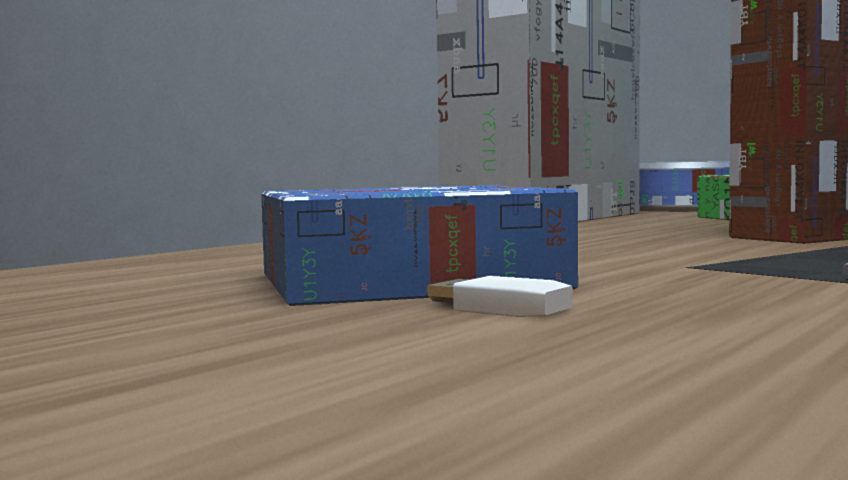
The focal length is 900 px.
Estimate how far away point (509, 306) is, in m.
0.212
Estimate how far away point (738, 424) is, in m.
0.123
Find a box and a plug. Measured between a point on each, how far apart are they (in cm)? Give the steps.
Box: pixel (414, 239), depth ~ 24.2 cm
Plug: pixel (504, 296), depth ~ 21.3 cm
Gap across the image ~ 2.6 cm
Depth gap = 24.2 - 21.3 = 2.9 cm
Total distance = sqrt(gap across the image**2 + depth gap**2) = sqrt(2.6**2 + 2.9**2) = 3.9 cm
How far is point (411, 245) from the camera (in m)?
0.242
